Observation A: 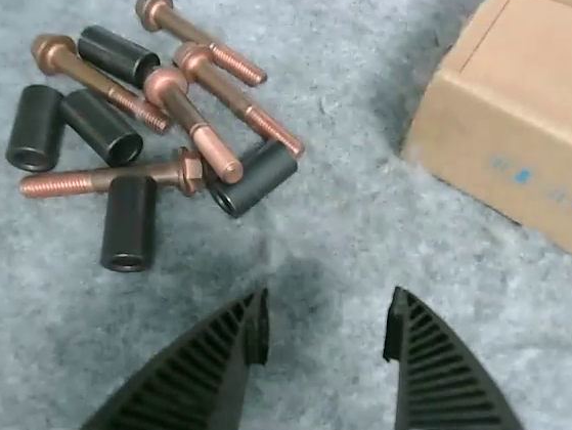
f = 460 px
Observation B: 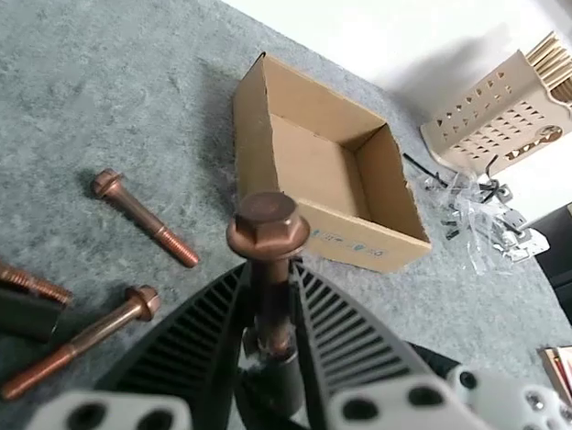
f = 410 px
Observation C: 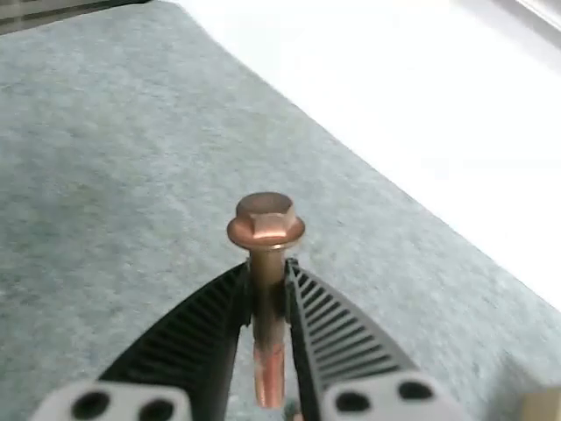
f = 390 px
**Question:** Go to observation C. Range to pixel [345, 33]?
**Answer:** 0.470 m.

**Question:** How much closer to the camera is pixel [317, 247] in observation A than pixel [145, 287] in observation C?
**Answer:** 0.154 m.

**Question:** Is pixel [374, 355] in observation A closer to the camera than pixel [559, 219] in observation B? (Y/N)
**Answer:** Y.

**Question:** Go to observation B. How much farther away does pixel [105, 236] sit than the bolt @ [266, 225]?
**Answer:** 0.122 m.

